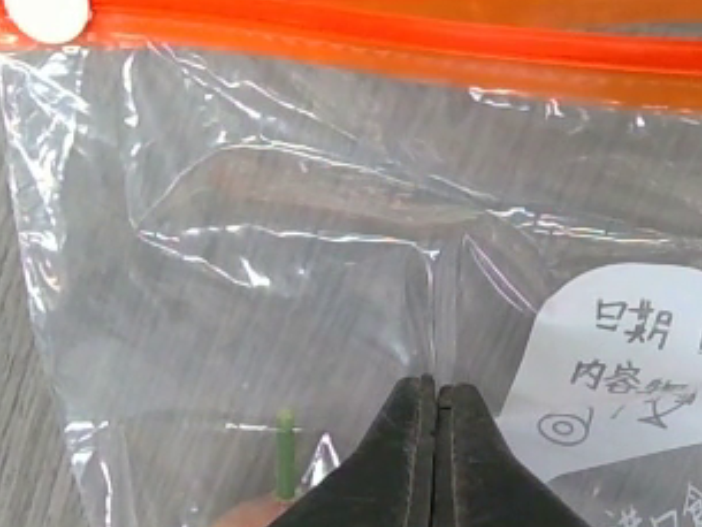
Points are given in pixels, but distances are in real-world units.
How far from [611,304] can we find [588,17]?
0.201ft

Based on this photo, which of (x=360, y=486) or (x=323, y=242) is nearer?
(x=360, y=486)

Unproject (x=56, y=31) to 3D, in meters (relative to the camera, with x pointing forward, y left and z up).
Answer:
(0.184, 0.057, 0.045)

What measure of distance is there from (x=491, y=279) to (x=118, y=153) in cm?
8.4

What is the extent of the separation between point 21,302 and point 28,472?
0.042 m

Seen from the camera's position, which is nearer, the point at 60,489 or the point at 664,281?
the point at 664,281

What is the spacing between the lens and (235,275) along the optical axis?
0.668 ft

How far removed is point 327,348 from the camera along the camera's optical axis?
20.5 cm

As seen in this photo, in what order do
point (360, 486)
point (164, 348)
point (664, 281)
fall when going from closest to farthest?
1. point (360, 486)
2. point (664, 281)
3. point (164, 348)

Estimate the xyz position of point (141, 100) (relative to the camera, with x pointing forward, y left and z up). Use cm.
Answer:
(19.4, 4.3, 3.4)

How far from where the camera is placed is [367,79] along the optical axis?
188 millimetres

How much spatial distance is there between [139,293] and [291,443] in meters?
0.048

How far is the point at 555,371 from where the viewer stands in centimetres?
20.1

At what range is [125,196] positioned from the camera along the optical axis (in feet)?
0.658

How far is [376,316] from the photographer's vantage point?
202 mm

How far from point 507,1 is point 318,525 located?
0.410 ft

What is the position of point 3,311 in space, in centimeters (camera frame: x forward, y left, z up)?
(21.4, 7.8, -1.1)

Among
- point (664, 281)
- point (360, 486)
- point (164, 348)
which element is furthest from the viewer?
point (164, 348)

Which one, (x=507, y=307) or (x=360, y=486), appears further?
(x=507, y=307)

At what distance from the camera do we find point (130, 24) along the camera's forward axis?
183 millimetres

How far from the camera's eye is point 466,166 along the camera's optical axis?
0.192 meters

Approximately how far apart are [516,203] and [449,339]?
3.4 cm

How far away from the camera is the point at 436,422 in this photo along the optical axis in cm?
12.2
